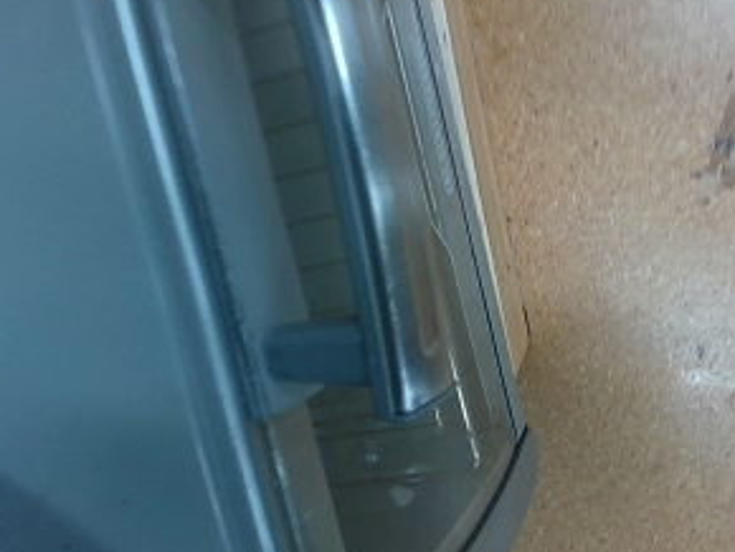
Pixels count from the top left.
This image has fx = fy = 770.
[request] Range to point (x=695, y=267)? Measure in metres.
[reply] 0.382 metres
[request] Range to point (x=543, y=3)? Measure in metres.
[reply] 0.381 metres
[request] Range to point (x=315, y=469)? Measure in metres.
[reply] 0.204 metres
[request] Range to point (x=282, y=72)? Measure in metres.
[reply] 0.284 metres
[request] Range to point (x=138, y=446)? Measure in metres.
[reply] 0.195 metres
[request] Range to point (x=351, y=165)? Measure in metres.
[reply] 0.156 metres
